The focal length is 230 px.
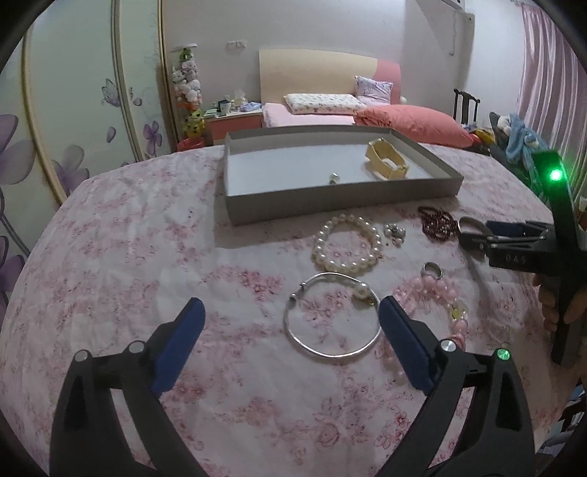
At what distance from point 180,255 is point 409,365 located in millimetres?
195

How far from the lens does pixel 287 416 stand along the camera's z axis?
10.2cm

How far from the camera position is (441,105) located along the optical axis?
2030mm

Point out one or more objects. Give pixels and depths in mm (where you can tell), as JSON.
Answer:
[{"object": "dark red bead string", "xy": [438, 222]}, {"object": "ring", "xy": [432, 271]}, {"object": "pearl bracelet", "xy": [347, 243]}, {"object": "pink bead bracelet", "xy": [440, 294]}, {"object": "nightstand", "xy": [235, 122], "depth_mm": 1644}, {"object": "grey tray", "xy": [330, 199], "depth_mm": 223}]

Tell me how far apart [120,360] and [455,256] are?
0.269m

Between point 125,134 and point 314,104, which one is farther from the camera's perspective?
point 314,104

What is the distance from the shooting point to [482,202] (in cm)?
26.8

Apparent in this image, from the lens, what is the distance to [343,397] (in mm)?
110

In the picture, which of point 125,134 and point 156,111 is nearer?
point 125,134

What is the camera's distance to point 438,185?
245mm

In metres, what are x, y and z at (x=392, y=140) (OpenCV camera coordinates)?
(0.199, -0.199, 0.391)

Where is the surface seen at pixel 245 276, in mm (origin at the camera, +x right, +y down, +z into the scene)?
(-38, 30, 176)

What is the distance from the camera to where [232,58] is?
1.486 m

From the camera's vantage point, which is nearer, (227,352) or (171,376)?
(171,376)

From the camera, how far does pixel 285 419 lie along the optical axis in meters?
0.101

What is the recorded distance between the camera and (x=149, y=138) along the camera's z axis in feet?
4.210

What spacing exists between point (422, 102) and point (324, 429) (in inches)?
118.41

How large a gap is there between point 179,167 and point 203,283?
244mm
